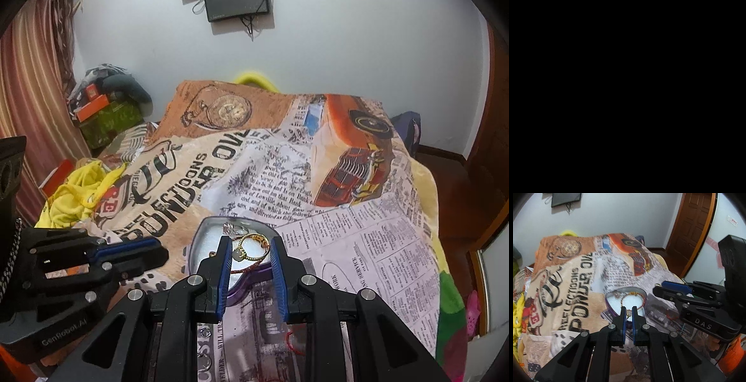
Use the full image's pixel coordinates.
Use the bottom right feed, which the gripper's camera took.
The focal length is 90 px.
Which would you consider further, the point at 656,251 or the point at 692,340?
the point at 656,251

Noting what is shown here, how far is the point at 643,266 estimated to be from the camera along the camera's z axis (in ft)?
1.220

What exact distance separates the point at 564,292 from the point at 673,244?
7.068 feet

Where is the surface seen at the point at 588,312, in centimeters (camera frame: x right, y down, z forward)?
(-8.8, 5.4, 17.1)

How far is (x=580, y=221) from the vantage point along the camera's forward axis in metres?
0.823

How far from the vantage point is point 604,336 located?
2.58 inches

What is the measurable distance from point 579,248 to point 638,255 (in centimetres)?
33.3

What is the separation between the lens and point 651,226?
1433mm

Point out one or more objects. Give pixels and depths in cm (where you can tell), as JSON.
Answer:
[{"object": "round red-and-gold bracelet", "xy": [634, 294]}, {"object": "pale stone", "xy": [658, 284]}, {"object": "wooden door", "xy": [692, 222], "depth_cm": 108.0}, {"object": "thin chain", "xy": [682, 328]}, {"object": "small tin", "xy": [625, 288], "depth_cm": 23.1}]

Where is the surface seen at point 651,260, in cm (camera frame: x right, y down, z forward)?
(10.4, -12.8, 42.0)

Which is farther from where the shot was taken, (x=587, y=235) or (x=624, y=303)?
(x=587, y=235)

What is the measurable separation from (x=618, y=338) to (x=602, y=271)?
0.224 m

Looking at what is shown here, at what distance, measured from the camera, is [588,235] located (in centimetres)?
105.6

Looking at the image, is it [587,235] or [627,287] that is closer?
[627,287]

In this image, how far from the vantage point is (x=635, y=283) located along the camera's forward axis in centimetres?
28.4

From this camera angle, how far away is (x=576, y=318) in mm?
142

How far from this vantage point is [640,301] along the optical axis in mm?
208

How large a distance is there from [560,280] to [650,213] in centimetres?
172.7
